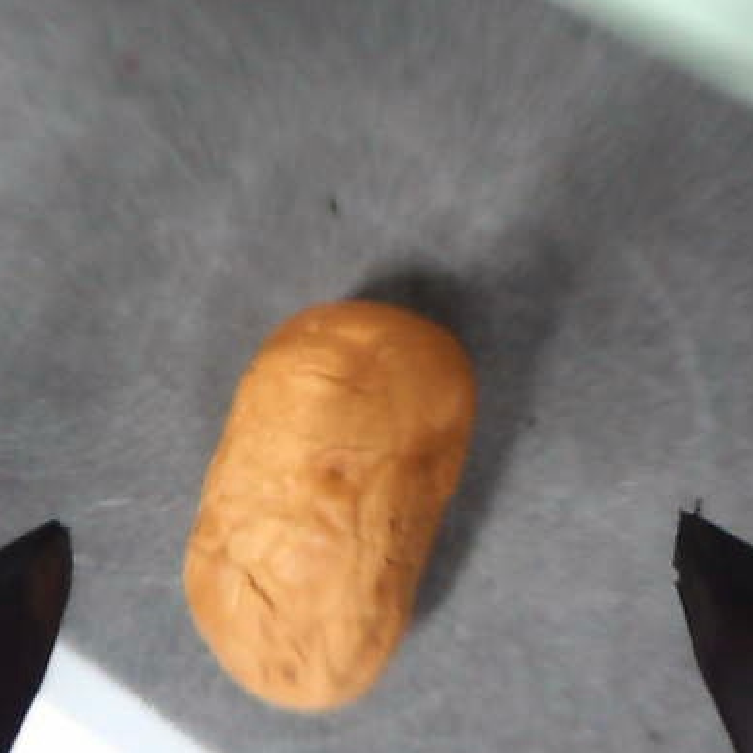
Question: Longest visible extent of the potato in cm?
Answer: About 8.8 centimetres

Question: Estimate how far from the lens the potato is. (in cm)
Answer: About 17.3 centimetres

Question: To pick up the potato, how wide is it across in cm?
Answer: About 4.9 centimetres

